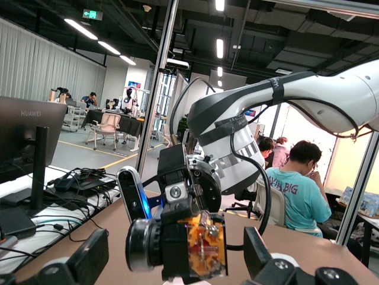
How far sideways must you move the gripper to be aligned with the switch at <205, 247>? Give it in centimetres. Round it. 2 cm to the right, roughly.
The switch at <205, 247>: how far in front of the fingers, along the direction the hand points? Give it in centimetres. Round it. Estimated 5 cm.
